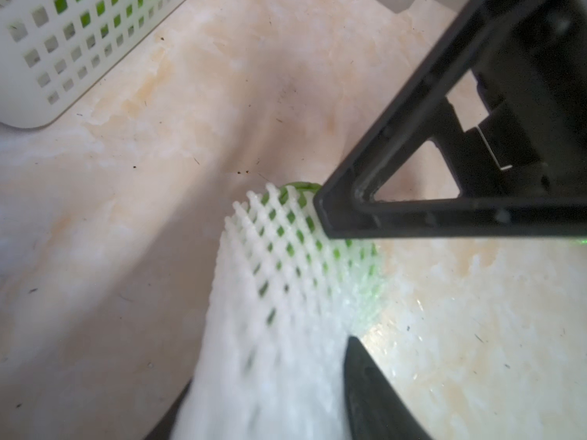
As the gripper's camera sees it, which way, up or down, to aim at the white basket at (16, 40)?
Up.
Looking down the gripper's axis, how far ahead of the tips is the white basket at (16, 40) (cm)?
5.9 cm.
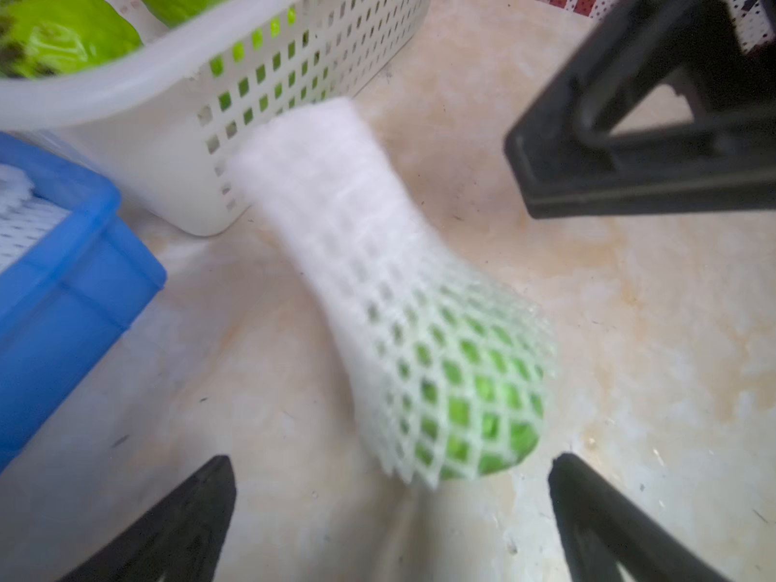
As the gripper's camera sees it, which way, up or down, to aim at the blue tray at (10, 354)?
Up.
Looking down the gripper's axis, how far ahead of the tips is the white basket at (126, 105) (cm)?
3.5 cm.
